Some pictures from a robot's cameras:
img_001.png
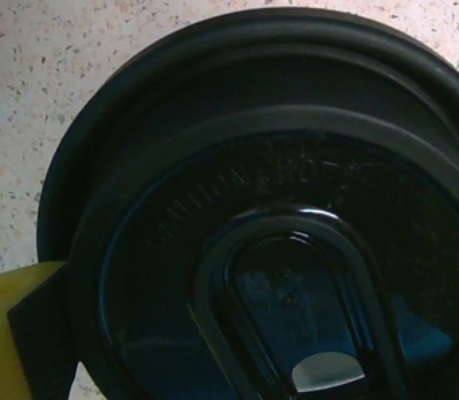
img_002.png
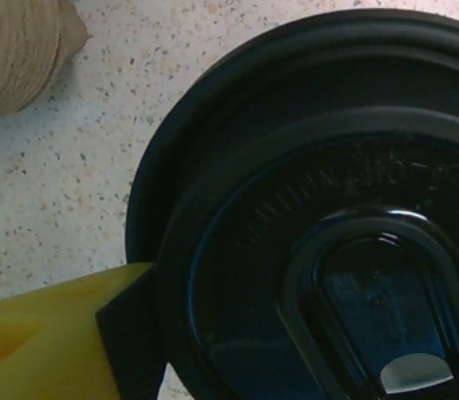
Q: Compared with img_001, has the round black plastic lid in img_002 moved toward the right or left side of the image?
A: Right.
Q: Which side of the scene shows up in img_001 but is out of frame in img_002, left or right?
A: Right.
